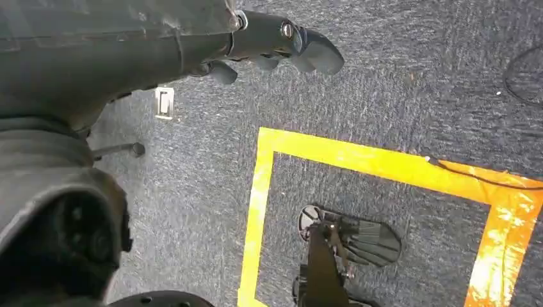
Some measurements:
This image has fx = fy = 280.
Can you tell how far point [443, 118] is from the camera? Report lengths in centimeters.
approximately 51.4 cm
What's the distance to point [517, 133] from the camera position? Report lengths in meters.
approximately 0.451 m
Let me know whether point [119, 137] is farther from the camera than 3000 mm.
no
